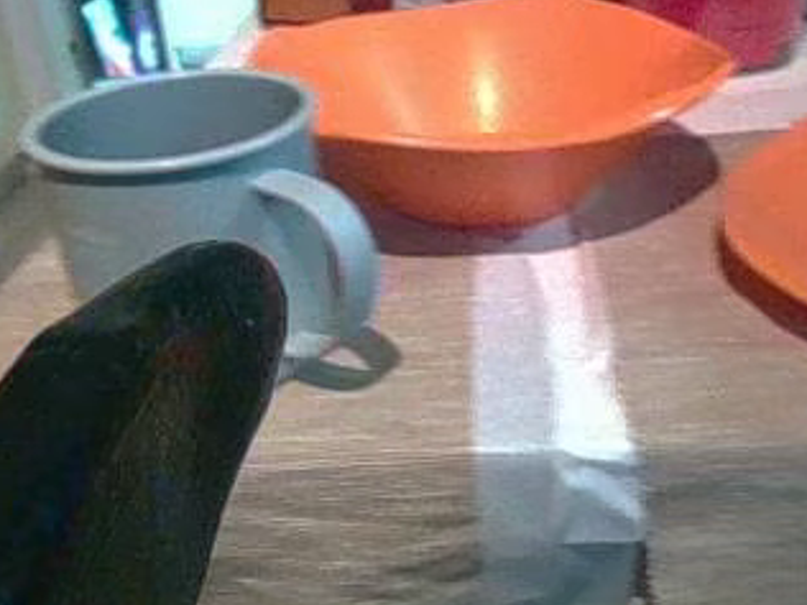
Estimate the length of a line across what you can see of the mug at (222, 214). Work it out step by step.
Actual size ~ 7.7 cm
Endpoints: (70, 272), (321, 178)
Size in the image = sqrt((321 - 70)**2 + (272 - 178)**2) = 268 px
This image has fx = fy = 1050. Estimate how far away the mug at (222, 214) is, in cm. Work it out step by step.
Distance from the camera = focal length * actual size / size in the image = 1050 * 7.7 / 268 = 30.2 cm
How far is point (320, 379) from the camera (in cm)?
32.1
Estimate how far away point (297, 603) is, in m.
0.305
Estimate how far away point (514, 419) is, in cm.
30.0
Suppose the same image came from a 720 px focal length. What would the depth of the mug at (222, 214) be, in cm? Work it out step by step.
Distance from the camera = focal length * actual size / size in the image = 720 * 7.7 / 268 = 20.7 cm
